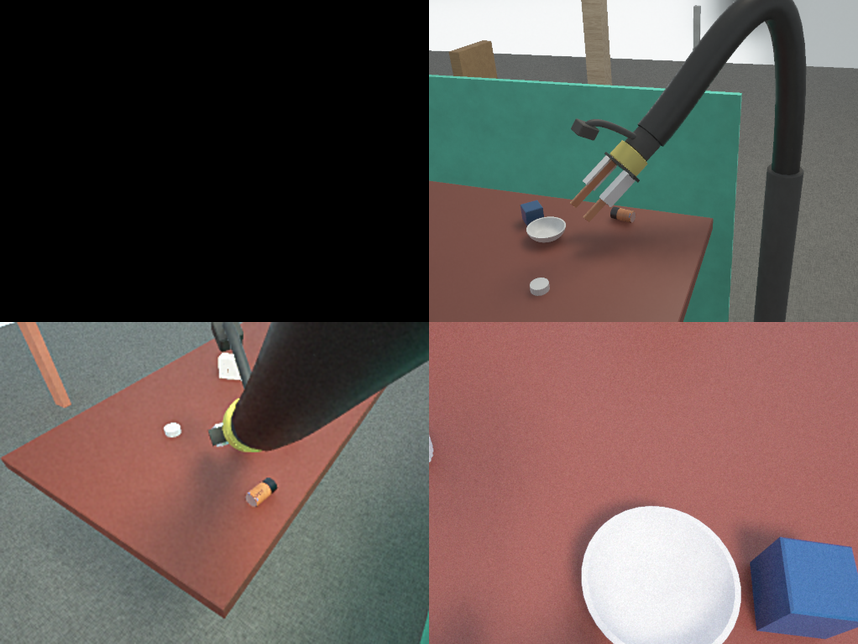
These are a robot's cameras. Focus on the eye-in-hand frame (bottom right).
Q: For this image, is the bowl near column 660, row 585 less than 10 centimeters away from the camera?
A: No.
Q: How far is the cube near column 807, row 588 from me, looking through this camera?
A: It's about 21.5 centimeters away.
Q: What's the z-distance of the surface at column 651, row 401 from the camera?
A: Approximately 31.0 centimeters.
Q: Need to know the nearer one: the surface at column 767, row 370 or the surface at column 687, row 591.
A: The surface at column 687, row 591, by the look of it.
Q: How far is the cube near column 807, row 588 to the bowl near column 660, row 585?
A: Looks like 7.2 centimeters.
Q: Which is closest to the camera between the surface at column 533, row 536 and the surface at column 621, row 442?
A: The surface at column 533, row 536 sits closer.
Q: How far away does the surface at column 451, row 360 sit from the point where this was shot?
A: Approximately 29.1 centimeters.
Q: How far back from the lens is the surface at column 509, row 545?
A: It's 23.3 centimeters away.
